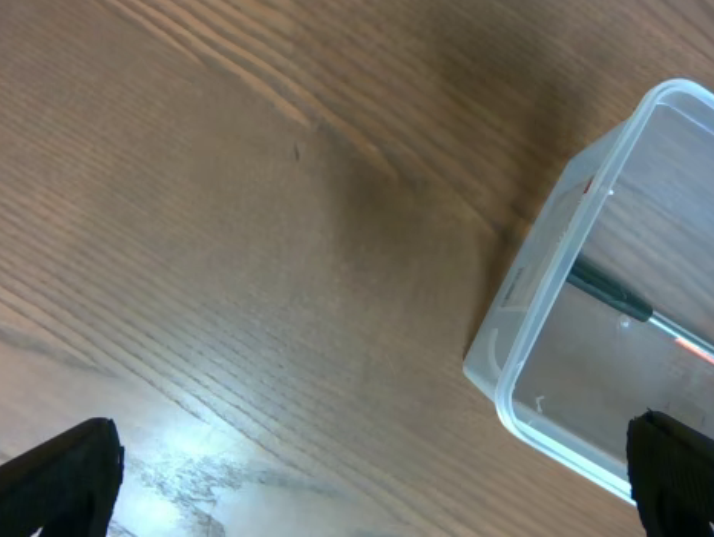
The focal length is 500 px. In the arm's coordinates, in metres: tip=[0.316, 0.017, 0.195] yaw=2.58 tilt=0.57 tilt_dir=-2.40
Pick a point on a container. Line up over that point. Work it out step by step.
Container: at (691, 204)
Spot straight below the gripper: (331, 348)
Offset right in the image ≈ 0.245 m
Offset up in the image ≈ 0.096 m
Image right, in the arm's axes = (cos(yaw), sin(yaw)) = (cos(2.58), sin(2.58)) = (-0.846, 0.533)
Image up, in the arm's axes = (-sin(yaw), cos(yaw)) = (-0.533, -0.846)
Move = offset right × image right + offset up × image up = 0.245 × (-0.846, 0.533) + 0.096 × (-0.533, -0.846) = (-0.258, 0.049) m
Target = tip + move = (0.316, 0.017) + (-0.258, 0.049) = (0.058, 0.066) m
Distance to move = √((-0.258)² + 0.049²) = 0.263 m
Lined up already (within 0.02 m)? 0.263 ≥ 0.02, so no
